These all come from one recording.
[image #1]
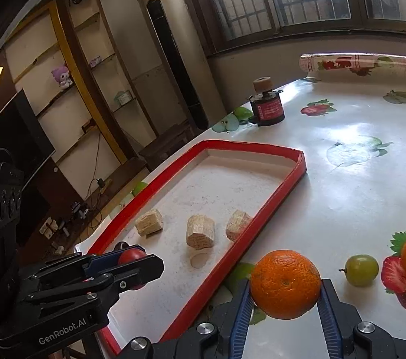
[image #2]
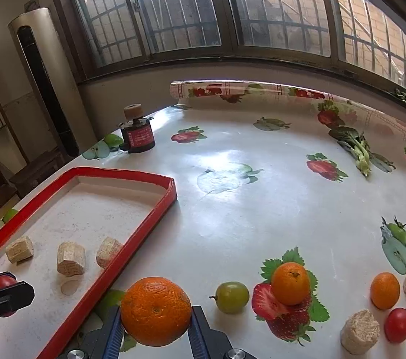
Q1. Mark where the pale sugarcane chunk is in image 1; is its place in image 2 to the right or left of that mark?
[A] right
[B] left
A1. [B] left

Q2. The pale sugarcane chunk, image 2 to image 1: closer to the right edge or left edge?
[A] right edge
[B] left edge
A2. [A] right edge

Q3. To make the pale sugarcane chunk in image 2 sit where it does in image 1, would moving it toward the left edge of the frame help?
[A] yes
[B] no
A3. [B] no

